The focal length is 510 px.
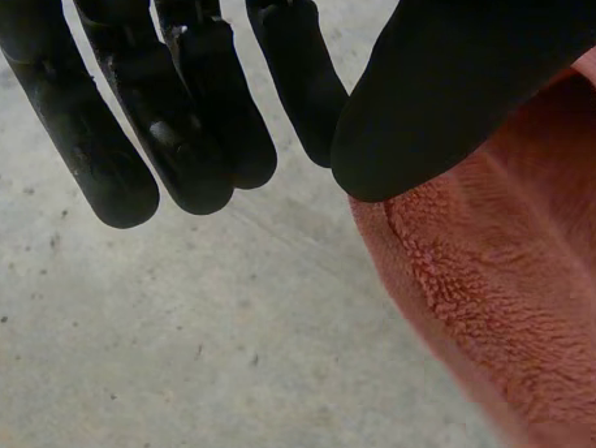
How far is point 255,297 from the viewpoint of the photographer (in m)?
0.549

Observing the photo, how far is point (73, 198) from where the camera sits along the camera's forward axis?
614 millimetres

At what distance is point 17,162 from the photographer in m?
0.641

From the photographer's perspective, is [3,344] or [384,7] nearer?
[3,344]

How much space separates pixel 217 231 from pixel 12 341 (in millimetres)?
256

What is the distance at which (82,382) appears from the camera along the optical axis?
0.514m

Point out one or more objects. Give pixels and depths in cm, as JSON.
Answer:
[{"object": "rough grey surface like concrete", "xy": [103, 358], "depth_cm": 52.4}]

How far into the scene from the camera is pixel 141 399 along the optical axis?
50.4 cm

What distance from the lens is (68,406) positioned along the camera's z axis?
1.651 feet

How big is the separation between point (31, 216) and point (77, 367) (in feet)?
0.671

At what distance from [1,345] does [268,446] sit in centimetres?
31.0

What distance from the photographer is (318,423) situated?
1.607 ft

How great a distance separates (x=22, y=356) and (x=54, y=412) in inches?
2.91

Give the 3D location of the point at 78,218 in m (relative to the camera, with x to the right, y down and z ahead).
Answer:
(-0.266, -0.007, 0.601)

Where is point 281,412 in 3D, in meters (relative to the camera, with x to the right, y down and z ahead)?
(-0.016, 0.182, 0.495)

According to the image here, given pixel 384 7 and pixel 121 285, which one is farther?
pixel 384 7

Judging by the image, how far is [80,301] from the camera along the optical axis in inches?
21.79
